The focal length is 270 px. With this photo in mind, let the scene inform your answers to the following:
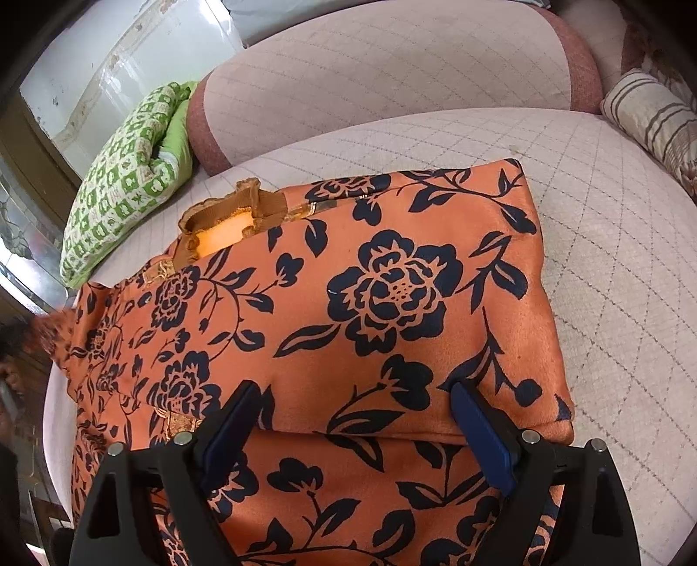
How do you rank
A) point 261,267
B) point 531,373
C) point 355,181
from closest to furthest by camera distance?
point 531,373 → point 261,267 → point 355,181

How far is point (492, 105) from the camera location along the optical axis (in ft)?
0.79

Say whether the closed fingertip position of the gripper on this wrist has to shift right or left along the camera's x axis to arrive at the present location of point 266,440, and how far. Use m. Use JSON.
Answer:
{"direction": "left", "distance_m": 0.041}

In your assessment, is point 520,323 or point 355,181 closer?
point 520,323

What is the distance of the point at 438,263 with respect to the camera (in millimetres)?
132

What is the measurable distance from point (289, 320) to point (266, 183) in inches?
8.10

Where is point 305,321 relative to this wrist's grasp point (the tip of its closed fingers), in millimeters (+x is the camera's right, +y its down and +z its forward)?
(-24, -29, 7)

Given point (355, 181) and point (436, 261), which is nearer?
point (436, 261)

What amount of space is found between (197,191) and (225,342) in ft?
1.19

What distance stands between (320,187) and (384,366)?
0.531 feet

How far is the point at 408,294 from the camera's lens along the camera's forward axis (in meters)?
0.13

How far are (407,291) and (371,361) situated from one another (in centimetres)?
3.8

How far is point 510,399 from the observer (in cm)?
9.0

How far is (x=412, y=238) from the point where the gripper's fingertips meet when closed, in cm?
8.1

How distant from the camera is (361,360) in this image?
121mm

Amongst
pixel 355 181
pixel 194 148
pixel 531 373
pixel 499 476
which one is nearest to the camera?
pixel 499 476

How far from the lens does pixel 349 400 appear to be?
11.3cm

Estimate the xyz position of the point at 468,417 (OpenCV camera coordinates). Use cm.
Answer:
(4.3, 4.1, 8.7)

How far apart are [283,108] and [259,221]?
253 mm

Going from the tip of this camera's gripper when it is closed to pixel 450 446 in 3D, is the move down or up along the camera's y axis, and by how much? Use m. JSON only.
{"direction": "down", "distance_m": 0.020}

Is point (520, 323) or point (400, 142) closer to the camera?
point (520, 323)

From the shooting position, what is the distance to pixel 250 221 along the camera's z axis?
0.645 ft

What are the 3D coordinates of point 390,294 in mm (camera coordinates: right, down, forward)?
(19, -6, 131)

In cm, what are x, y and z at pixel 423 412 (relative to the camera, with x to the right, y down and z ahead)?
(3.0, 4.4, 10.3)

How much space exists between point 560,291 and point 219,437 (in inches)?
6.18

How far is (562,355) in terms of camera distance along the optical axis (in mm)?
86

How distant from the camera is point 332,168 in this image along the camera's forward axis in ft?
0.79
